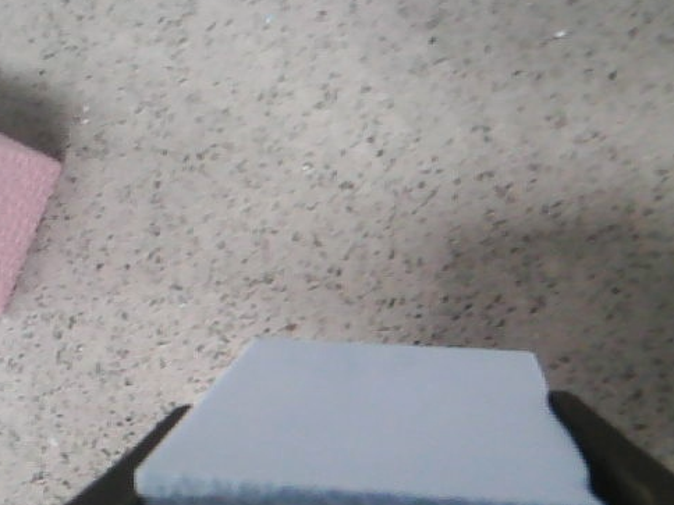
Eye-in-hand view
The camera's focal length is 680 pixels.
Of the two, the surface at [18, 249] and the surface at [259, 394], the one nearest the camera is the surface at [259, 394].
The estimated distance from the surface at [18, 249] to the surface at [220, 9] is 0.11 m.
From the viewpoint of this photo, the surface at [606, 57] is 0.20 m away.
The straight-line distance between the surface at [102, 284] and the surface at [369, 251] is 0.10 m.
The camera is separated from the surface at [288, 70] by 0.23 m.
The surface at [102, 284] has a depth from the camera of 0.24 m.
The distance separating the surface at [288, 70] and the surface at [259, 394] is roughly 0.14 m.
